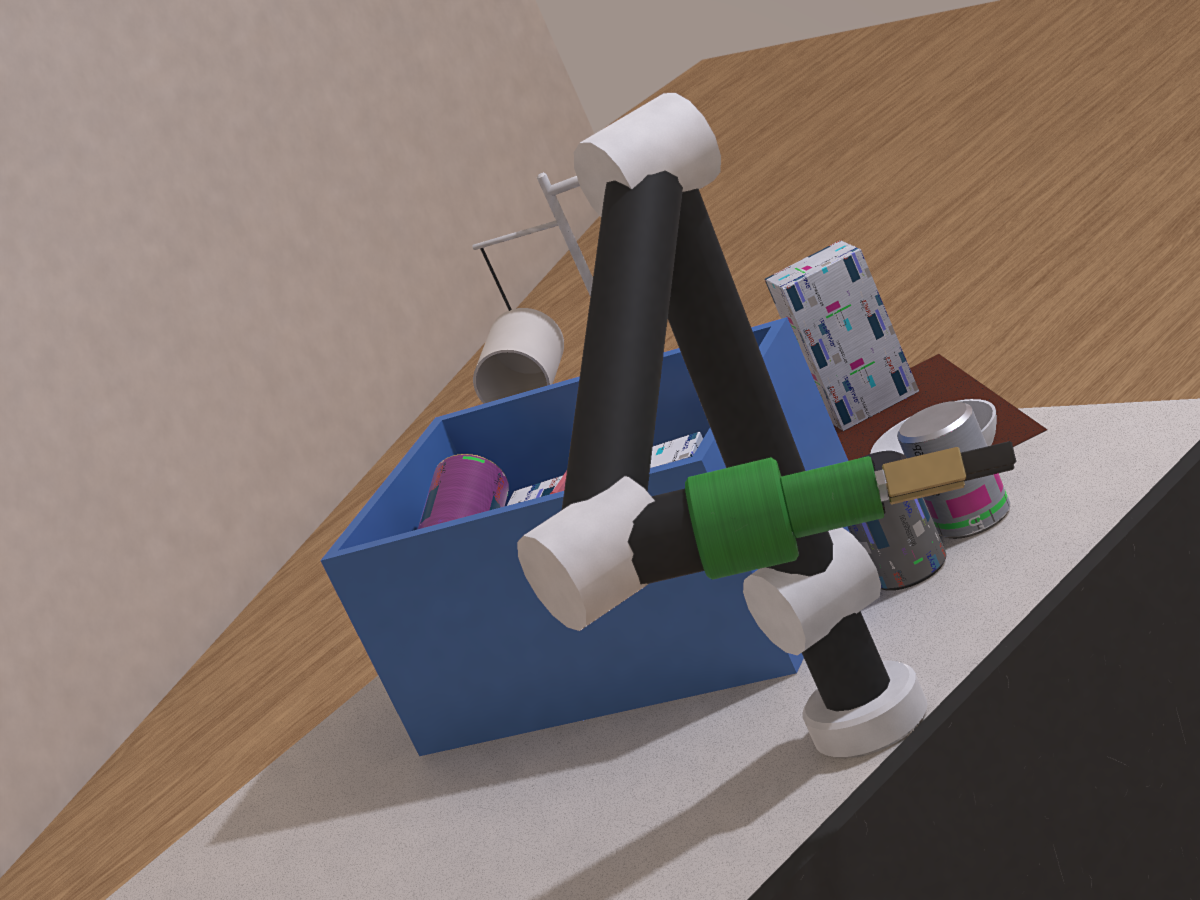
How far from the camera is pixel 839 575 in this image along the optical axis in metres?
2.159

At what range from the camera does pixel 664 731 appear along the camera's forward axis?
2.388 m

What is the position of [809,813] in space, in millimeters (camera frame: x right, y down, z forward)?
(167, 290, 2144)

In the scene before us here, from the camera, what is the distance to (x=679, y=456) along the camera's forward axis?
2527 mm

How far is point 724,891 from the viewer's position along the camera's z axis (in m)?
2.088

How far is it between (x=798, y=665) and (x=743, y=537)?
0.592m

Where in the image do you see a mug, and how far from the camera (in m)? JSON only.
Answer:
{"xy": [518, 355], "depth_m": 2.918}

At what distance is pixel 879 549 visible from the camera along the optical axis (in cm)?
243.3

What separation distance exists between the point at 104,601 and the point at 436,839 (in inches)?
128.81

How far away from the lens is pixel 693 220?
2.033 m

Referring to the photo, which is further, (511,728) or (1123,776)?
(511,728)

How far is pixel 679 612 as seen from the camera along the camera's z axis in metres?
2.389

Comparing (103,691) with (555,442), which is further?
(103,691)

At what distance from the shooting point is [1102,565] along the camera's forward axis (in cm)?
209.6

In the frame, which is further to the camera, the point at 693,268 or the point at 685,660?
the point at 685,660

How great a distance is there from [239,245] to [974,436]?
3932 mm

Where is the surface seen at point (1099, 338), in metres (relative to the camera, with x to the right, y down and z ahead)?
(0.981, -0.219, 5.272)

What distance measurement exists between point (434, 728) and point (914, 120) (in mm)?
4941
